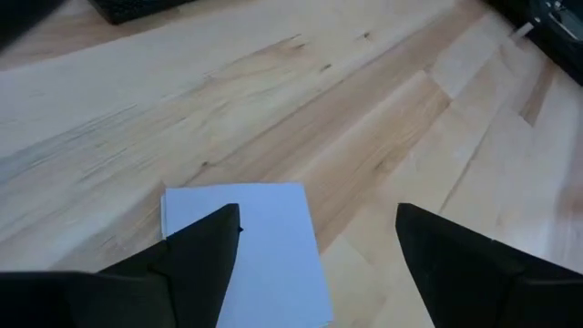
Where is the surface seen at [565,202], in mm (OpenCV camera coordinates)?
(261, 34, 280)

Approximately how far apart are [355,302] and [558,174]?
285 mm

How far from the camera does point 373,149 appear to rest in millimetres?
215

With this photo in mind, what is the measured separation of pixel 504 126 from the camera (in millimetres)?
302

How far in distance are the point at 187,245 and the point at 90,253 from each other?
0.080 m

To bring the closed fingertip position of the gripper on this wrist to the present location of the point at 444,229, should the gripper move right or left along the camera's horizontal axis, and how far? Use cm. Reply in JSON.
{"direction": "right", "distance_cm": 3.2}

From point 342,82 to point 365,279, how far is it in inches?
5.84

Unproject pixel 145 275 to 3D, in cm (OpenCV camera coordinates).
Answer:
(-2.9, 2.1, 5.8)

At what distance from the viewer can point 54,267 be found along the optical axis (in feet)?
0.381

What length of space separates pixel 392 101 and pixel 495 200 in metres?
0.118

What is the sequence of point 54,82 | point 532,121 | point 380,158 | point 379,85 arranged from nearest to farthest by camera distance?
point 54,82
point 380,158
point 379,85
point 532,121

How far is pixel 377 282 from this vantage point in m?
0.167

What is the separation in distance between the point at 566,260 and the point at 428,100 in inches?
6.82

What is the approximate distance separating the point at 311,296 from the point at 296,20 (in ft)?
0.709

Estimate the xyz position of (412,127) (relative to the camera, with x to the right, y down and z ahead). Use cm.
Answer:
(9.9, -3.3, 24.4)

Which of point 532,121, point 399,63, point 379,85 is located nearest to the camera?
point 379,85

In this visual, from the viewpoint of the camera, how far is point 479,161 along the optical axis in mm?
258

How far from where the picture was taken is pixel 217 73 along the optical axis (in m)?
0.192

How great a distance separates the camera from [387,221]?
0.190 m

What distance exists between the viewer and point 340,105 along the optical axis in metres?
0.223

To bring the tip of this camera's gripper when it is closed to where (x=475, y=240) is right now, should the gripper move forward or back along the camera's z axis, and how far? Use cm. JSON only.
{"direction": "back", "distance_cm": 3.5}

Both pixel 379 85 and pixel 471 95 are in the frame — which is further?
pixel 471 95

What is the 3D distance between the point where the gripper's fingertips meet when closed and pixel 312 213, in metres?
0.063

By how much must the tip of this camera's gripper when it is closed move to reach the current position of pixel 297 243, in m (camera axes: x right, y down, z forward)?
(-0.008, 0.022, 0.048)

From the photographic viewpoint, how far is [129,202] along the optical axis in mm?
137

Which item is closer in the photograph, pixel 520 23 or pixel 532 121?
pixel 532 121

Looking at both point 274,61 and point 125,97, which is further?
point 274,61
